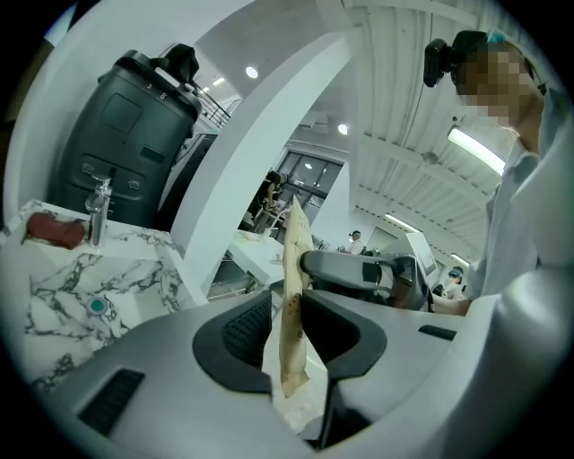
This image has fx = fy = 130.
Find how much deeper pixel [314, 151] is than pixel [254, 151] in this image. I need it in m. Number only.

5.40

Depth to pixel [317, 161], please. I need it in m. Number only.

5.91

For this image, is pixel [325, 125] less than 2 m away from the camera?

no

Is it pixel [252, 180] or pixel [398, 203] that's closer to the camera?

pixel [252, 180]

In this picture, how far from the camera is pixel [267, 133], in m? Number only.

0.51

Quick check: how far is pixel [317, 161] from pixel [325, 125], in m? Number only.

1.67

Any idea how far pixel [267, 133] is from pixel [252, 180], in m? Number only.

0.22

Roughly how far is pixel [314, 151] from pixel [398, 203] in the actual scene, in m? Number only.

4.44

